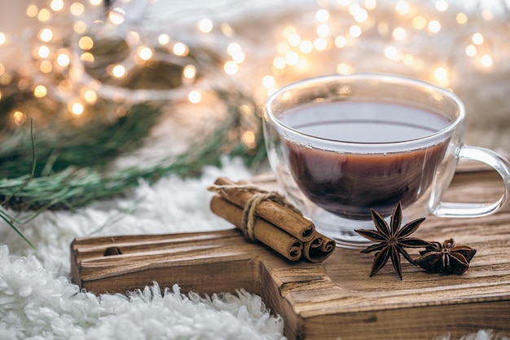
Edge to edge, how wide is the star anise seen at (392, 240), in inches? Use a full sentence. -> The estimated width of the star anise seen at (392, 240) is 1.1 inches.
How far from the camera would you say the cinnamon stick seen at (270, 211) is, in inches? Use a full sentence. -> Along the camera's viewing axis, the cinnamon stick seen at (270, 211) is 18.9 inches out.
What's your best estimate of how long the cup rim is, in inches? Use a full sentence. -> A ruler laid along the cup rim would read about 3.5 inches.
